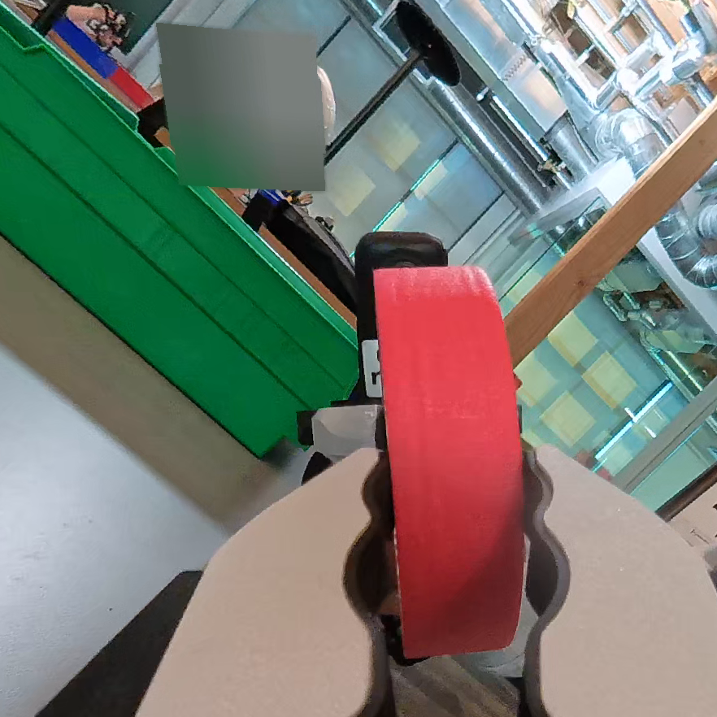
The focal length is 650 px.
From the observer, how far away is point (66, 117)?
450mm

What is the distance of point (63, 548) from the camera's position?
8.91 inches

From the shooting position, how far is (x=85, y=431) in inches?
12.36

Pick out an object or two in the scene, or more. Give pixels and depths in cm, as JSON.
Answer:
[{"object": "green bin", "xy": [127, 258], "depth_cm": 45.6}]

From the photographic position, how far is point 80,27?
4452 mm

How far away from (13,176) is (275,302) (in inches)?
6.44

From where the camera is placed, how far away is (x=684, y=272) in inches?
163.58

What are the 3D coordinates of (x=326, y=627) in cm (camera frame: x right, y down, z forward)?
(-0.4, 3.5, 8.0)

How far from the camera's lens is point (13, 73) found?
45.2 cm

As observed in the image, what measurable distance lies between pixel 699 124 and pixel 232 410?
315.5cm

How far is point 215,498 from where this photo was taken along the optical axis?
0.350 meters

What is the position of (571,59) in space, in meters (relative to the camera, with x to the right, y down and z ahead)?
(1.437, -1.852, 4.584)

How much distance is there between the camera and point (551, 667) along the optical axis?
0.226 feet
